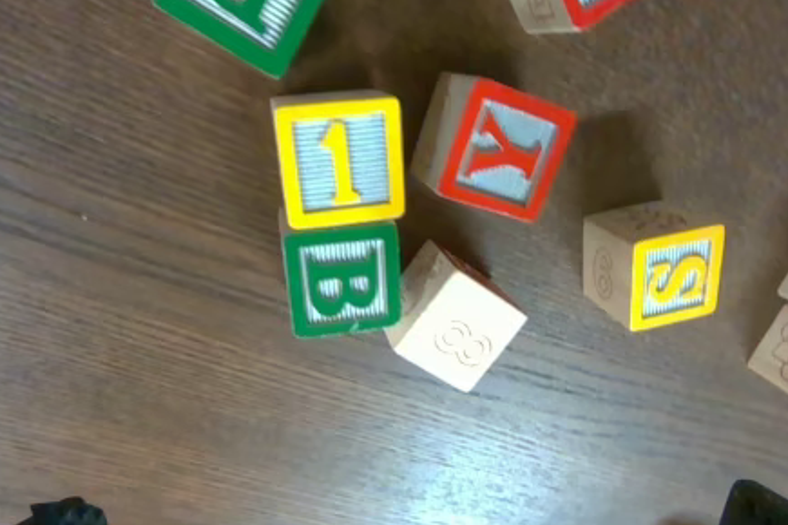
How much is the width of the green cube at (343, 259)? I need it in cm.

Looks like 3.0 cm.

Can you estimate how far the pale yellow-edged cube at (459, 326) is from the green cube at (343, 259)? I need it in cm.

Just about 4.0 cm.

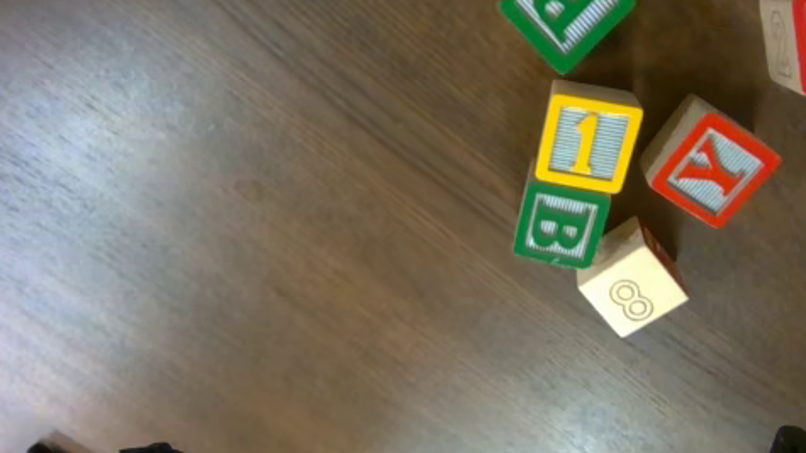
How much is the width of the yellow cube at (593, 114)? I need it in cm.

Looks like 3.0 cm.

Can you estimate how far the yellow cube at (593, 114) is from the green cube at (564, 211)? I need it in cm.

Just about 3.5 cm.

